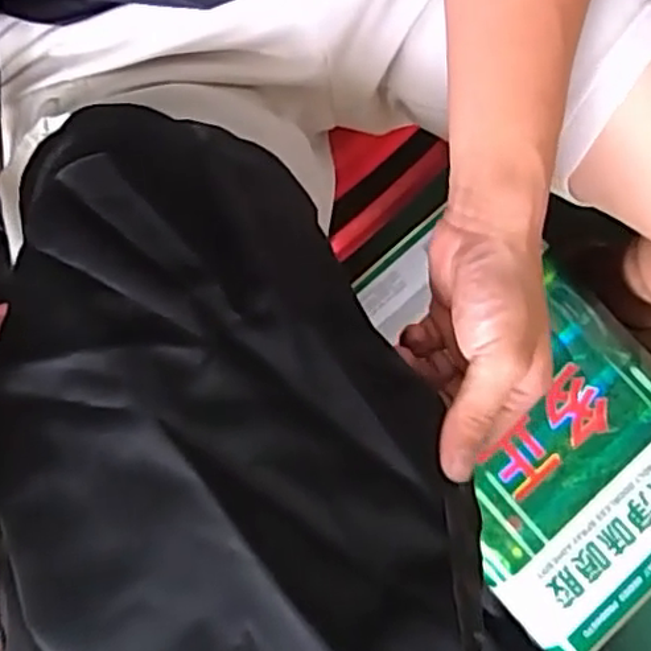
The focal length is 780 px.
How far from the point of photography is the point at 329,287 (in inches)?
16.45

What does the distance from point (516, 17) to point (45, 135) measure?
263 mm

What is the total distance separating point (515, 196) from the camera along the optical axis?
38.5cm

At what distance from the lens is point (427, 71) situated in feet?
1.614

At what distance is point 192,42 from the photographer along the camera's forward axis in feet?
1.477

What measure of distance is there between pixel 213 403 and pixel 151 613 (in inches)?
3.41

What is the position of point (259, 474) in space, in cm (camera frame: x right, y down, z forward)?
(-2.8, 6.2, 36.3)

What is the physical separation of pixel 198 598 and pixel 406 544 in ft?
0.301

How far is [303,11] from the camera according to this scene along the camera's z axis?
0.444 meters

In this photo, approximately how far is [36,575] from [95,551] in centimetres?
3.0

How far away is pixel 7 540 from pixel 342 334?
7.06 inches

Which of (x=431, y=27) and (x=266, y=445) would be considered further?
(x=431, y=27)

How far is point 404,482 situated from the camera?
38.0 cm

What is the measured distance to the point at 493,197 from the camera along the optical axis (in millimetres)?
389

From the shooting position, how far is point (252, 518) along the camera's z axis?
13.95 inches

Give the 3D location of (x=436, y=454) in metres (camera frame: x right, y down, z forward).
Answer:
(0.056, 0.059, 0.395)

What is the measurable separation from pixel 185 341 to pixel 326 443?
81 millimetres

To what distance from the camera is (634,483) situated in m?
0.665

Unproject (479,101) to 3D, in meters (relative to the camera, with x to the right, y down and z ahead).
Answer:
(0.083, -0.121, 0.396)

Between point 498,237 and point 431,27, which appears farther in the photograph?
point 431,27
